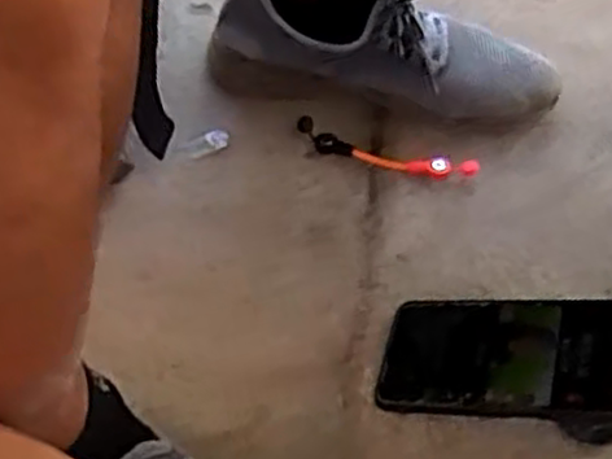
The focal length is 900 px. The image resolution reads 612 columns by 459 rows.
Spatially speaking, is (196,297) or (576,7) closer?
(196,297)

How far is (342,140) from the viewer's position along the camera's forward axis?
692 millimetres

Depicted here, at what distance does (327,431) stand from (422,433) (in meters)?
0.058

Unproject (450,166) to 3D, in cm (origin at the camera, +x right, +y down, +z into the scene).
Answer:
(10.9, -4.7, 66.6)

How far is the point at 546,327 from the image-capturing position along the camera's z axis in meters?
0.538

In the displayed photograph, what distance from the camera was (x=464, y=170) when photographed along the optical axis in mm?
665

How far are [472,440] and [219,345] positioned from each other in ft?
0.567

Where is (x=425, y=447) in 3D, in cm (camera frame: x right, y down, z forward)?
(7.3, 13.1, 55.3)

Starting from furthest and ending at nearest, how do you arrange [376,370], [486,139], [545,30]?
[545,30]
[486,139]
[376,370]

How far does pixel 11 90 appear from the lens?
0.562 feet

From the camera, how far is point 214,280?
2.069 ft

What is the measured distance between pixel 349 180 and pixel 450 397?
0.195m

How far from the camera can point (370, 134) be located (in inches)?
27.46

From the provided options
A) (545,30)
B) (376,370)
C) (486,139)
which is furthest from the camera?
(545,30)

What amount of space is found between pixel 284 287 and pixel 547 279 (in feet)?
0.598

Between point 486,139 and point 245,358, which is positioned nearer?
point 245,358

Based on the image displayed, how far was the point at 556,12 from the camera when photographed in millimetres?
767

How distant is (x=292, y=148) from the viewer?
27.05 inches

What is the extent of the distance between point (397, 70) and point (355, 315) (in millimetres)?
184

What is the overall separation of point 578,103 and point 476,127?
0.105 m

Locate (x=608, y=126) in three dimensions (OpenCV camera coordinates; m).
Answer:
(0.241, -0.082, 0.697)

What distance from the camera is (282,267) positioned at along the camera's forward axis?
0.639 m
